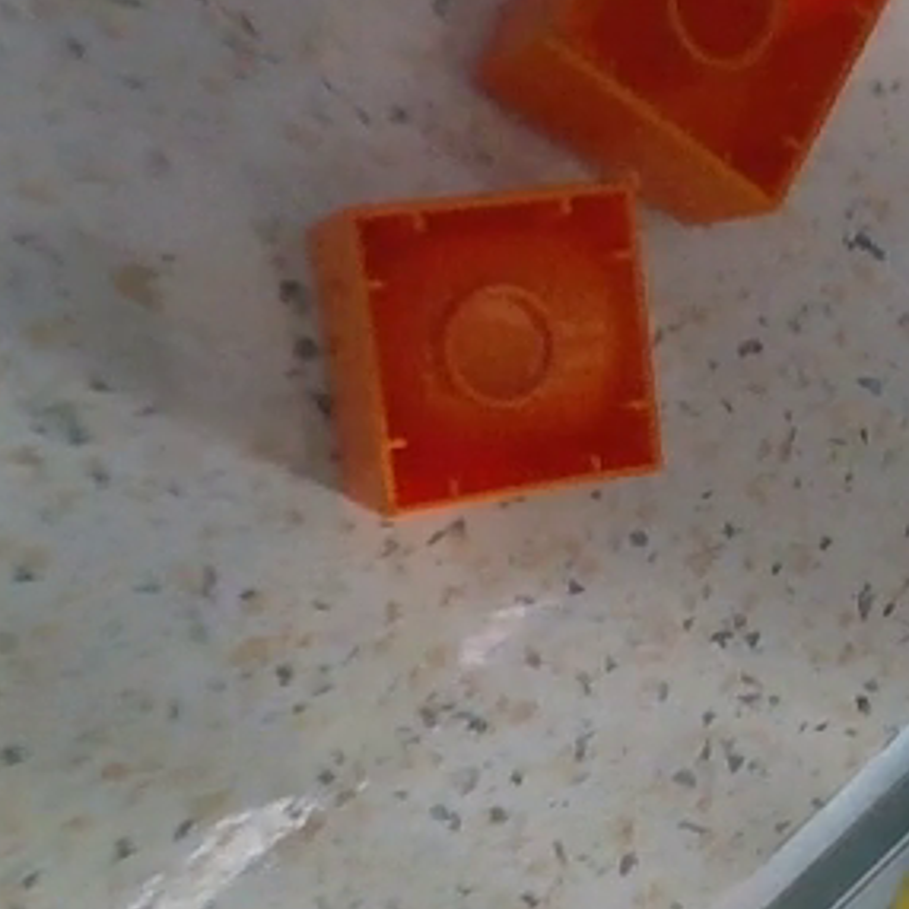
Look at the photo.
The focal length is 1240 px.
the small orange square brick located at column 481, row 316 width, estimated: 1.4 inches
